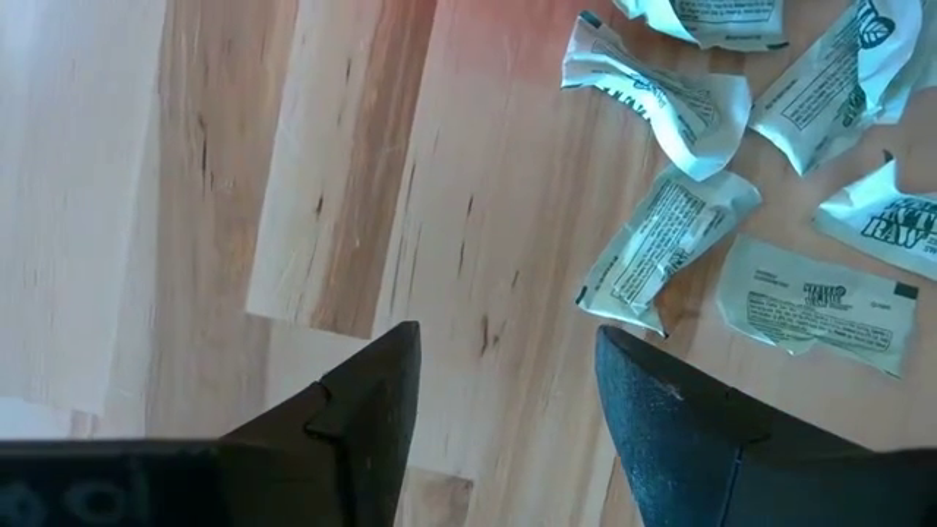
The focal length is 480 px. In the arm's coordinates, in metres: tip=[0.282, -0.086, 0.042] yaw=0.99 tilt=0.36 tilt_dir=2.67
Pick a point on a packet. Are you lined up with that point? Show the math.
Packet: pixel (694, 109)
Where the gripper would land: (509, 327)
Offset right in the image ≈ 0.057 m
Offset up in the image ≈ 0.068 m
Image right, in the arm's axes = (cos(yaw), sin(yaw)) = (cos(0.99), sin(0.99)) = (0.549, 0.836)
Image up, in the arm's axes = (-sin(yaw), cos(yaw)) = (-0.836, 0.549)
Move = offset right × image right + offset up × image up = 0.057 × (0.549, 0.836) + 0.068 × (-0.836, 0.549) = (-0.026, 0.085) m
Goal = tip + move = (0.282, -0.086) + (-0.026, 0.085) = (0.256, -0.001) m
Distance to move = √((-0.026)² + 0.085²) = 0.089 m
Lined up (within 0.02 m)? 0.089 ≥ 0.02, so no
